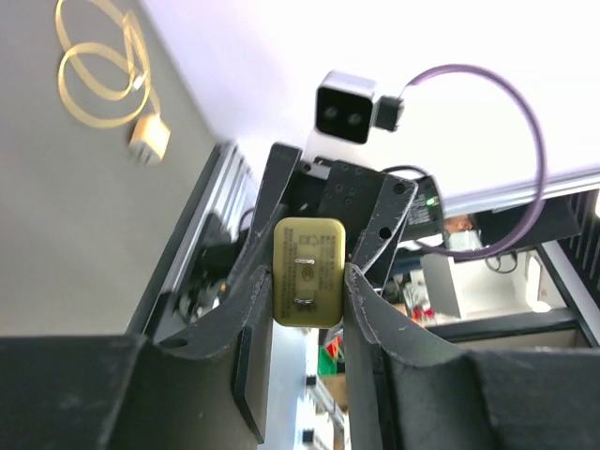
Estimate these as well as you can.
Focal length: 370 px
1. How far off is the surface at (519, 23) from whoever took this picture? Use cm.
Estimated at 58 centimeters.
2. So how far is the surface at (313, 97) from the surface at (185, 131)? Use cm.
Roughly 25 centimeters in a straight line.
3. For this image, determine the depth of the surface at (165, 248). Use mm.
Roughly 494 millimeters from the viewpoint.
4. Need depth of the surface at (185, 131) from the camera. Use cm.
It's about 60 centimeters away.
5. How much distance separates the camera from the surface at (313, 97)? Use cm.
Looks like 70 centimeters.
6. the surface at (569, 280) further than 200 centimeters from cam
yes
